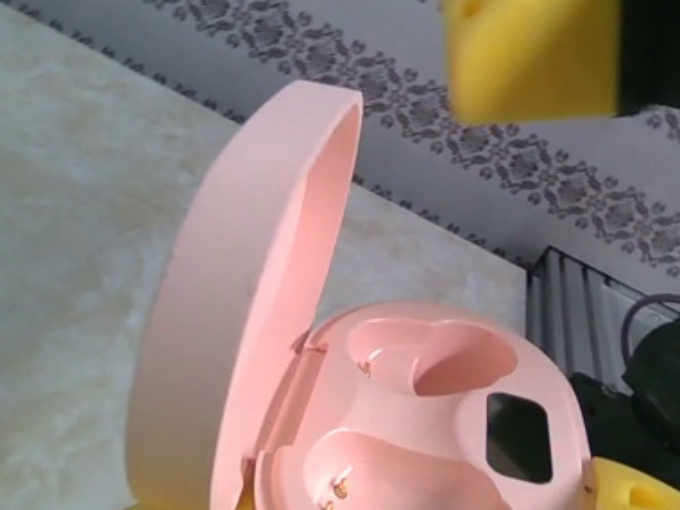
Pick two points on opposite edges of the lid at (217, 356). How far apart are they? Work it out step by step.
Physical size ≈ 4.8 cm
Edges: (167, 509), (309, 82)
Size in the image = √((309 - 167)² + (509 - 82)²) = 450 px
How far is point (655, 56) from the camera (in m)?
0.179
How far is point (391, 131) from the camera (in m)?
0.749
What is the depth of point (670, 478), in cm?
47.5
